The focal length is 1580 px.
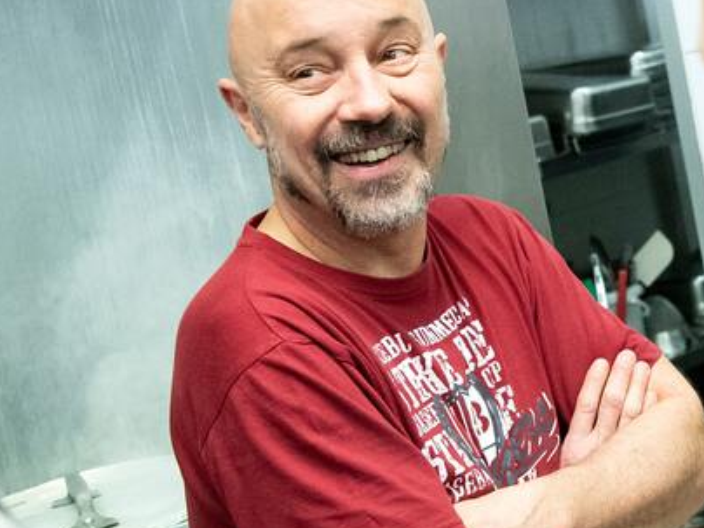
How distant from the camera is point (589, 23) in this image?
2988 mm

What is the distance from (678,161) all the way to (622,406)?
3.60 feet

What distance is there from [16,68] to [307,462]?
1140 millimetres

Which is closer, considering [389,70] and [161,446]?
[389,70]

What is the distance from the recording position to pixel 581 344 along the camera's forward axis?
1.85 m

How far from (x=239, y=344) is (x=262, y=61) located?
0.41 meters

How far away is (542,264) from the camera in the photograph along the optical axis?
6.26 ft

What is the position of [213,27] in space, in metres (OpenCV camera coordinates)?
(-0.19, -0.33, 2.27)

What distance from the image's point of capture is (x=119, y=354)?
2458 millimetres

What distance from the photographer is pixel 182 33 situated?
7.52ft

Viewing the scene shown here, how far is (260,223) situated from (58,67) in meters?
0.70

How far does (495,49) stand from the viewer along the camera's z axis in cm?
232

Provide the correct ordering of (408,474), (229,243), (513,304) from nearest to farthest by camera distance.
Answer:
1. (408,474)
2. (513,304)
3. (229,243)

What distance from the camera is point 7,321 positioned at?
2.57 m

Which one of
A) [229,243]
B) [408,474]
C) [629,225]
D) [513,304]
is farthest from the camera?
[629,225]

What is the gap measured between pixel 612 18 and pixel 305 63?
4.37 ft

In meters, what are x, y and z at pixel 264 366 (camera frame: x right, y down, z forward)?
(-0.08, 0.10, 1.57)

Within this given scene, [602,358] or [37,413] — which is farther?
[37,413]

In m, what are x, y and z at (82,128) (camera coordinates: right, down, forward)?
(-0.40, -0.20, 2.42)

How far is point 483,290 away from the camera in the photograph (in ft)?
5.98

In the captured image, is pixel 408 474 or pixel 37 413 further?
pixel 37 413

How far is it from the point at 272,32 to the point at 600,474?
2.06 feet

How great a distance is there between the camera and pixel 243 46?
6.20ft
